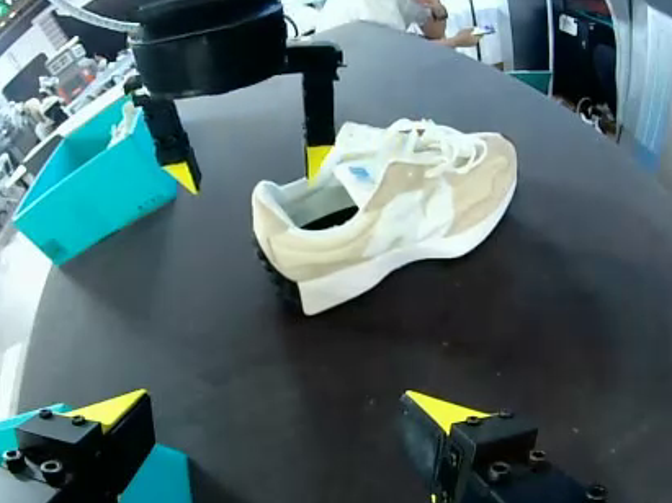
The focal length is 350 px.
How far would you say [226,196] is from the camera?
48.7cm

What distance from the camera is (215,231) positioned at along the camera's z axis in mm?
442

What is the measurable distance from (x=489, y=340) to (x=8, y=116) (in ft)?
23.24

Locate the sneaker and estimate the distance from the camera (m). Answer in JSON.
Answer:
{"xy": [396, 209], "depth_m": 0.272}

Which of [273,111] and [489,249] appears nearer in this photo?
[489,249]

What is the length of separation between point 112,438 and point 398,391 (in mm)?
231

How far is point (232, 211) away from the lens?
18.00 inches

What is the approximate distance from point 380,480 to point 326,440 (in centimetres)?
5.5

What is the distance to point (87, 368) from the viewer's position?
33.9cm

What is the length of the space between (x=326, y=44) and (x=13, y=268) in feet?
12.30

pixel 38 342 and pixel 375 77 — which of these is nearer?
pixel 38 342

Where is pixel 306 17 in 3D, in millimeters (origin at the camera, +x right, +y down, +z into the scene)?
(-98, -1213, 1491)

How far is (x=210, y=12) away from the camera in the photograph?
106 millimetres

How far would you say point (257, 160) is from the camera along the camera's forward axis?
1.728 feet

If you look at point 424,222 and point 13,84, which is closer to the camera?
point 424,222

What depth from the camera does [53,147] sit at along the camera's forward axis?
59.01 inches

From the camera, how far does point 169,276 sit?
408 millimetres

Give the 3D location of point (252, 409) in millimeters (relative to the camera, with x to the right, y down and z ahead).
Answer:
(-69, 138, 273)
